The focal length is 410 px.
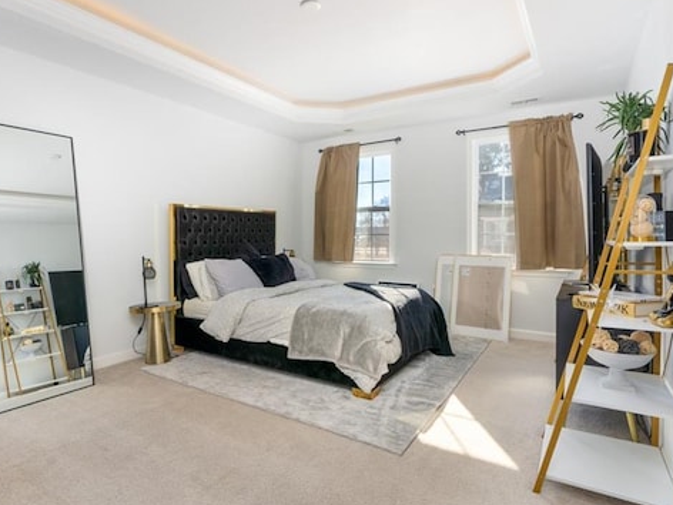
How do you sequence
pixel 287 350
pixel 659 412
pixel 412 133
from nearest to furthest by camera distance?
1. pixel 659 412
2. pixel 287 350
3. pixel 412 133

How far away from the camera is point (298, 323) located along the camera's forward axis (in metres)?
3.19

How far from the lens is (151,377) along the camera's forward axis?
3.23 meters

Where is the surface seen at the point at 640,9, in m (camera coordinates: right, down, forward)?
(1.81, -1.46, 2.64)

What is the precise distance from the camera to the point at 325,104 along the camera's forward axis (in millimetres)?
4908

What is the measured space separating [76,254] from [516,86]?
4092 millimetres

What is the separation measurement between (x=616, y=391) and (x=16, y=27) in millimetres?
4002

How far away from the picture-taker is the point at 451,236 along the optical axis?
5.04 m

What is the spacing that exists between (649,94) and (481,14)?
1.16 metres

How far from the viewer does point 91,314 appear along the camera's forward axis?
3.35 meters

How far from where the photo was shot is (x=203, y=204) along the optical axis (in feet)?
14.4

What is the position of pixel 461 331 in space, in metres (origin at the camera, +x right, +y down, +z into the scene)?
(1.38, 0.89, 4.84)

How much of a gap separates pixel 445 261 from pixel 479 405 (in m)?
2.39

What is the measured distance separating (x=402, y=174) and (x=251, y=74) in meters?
2.28

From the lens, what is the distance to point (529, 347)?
4.34 metres

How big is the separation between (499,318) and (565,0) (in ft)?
10.1

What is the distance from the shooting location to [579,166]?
4.40 metres

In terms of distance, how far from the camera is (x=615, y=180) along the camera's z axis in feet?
10.1

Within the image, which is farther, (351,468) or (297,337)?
(297,337)

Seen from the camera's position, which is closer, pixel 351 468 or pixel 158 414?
pixel 351 468

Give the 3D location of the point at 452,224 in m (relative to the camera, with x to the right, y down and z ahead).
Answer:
(1.35, -0.33, 5.02)

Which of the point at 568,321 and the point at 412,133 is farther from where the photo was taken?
the point at 412,133

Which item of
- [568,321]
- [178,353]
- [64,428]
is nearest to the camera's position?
[64,428]
